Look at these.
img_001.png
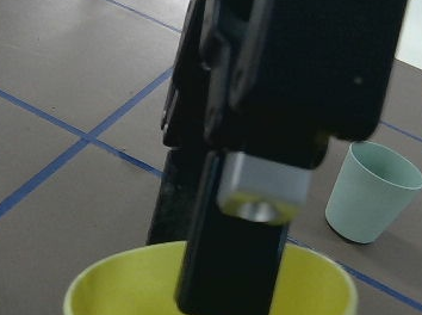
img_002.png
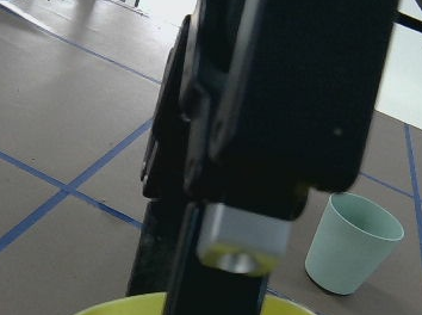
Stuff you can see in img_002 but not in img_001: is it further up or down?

Up.

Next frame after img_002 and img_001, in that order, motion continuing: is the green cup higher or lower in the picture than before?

Higher.

